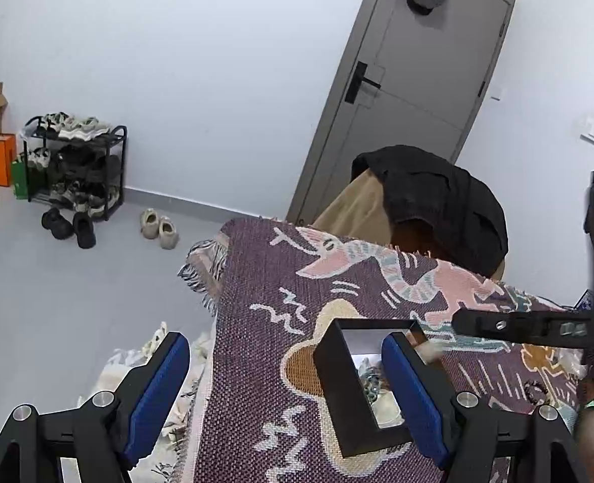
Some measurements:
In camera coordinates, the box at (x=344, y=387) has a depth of 0.24 m.
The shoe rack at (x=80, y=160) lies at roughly 1.33 m from the camera.
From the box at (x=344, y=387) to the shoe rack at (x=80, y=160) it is 1.72 m.
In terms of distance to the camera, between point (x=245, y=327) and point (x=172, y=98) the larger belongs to point (x=172, y=98).
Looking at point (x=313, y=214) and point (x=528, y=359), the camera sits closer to point (x=528, y=359).
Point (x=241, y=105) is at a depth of 1.49 m.
